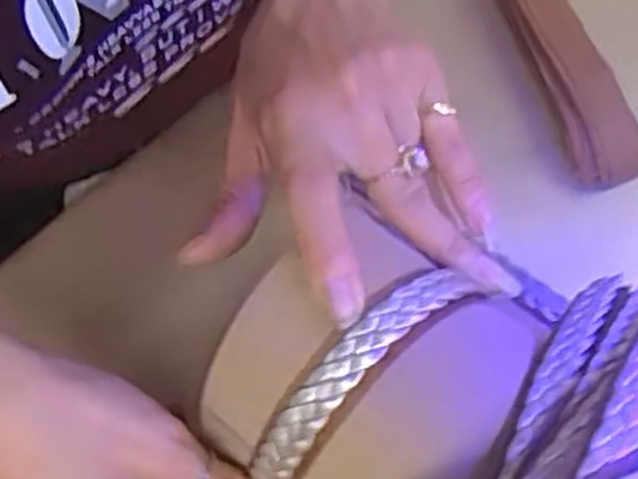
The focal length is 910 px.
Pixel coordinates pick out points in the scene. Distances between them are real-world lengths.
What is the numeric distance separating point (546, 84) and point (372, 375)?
21.1cm

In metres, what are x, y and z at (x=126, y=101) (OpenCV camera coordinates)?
(-0.073, -0.053, 0.348)

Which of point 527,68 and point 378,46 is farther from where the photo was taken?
point 527,68

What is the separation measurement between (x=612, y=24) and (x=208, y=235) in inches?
9.63

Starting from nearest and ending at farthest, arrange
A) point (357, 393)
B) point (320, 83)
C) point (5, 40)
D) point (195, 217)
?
point (5, 40) → point (357, 393) → point (320, 83) → point (195, 217)

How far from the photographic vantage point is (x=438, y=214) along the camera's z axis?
0.32m

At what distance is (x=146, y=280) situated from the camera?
404 mm

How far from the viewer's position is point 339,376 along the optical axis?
0.913 feet

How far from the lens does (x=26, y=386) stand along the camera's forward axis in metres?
0.29

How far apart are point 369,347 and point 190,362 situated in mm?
135

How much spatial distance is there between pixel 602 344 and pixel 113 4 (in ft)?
0.59

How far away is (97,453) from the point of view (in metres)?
0.29

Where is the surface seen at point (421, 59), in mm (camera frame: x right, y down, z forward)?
(36, -64, 318)

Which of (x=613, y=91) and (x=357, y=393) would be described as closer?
(x=357, y=393)

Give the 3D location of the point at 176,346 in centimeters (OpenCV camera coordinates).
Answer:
(-6.0, 4.5, 39.4)

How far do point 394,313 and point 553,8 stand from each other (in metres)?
0.22

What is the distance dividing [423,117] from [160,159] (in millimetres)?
148

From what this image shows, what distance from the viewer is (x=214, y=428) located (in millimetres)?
324

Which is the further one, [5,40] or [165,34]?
[165,34]

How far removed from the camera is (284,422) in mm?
291

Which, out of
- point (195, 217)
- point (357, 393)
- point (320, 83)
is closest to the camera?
point (357, 393)

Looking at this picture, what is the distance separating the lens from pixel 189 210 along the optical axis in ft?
1.33

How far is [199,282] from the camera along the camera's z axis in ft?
1.31
